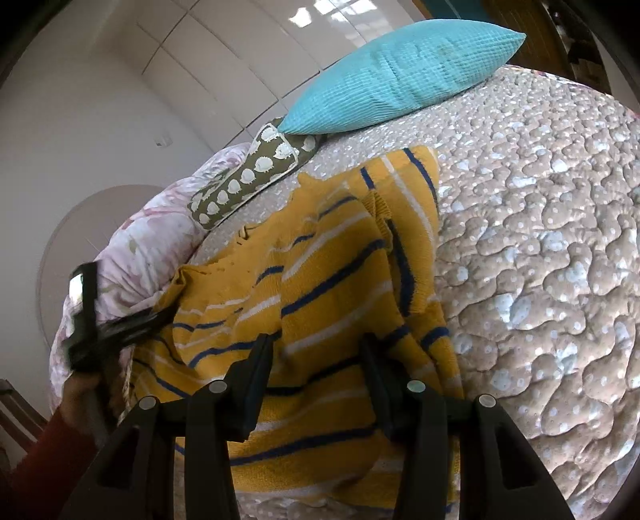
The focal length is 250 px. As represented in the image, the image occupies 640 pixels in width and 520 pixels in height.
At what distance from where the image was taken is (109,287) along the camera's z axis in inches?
17.91

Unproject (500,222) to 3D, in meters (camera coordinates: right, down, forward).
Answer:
(0.111, -0.032, 0.114)

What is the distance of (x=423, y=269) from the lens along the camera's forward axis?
0.112m

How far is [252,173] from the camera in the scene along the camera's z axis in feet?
1.535

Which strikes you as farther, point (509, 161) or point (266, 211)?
point (266, 211)

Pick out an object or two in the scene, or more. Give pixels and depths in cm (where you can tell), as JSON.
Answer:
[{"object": "quilted bedspread", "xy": [540, 240]}, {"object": "teal pillow", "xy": [400, 68]}, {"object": "yellow striped sweater", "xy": [320, 288], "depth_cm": 11.5}]

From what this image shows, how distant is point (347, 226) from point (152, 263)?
2.065 ft

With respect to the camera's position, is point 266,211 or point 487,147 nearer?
point 487,147

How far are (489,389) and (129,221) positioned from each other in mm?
834

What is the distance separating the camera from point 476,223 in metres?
0.127

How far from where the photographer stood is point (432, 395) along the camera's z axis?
6.6 cm

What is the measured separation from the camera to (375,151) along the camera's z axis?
293 mm

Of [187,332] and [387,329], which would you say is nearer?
[387,329]

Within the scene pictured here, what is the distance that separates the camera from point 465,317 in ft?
0.329

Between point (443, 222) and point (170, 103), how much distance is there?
9.000 feet

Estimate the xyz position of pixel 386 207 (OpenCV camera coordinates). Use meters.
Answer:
(0.045, -0.043, 0.148)

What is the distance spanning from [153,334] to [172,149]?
2.198 meters

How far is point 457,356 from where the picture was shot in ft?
0.301
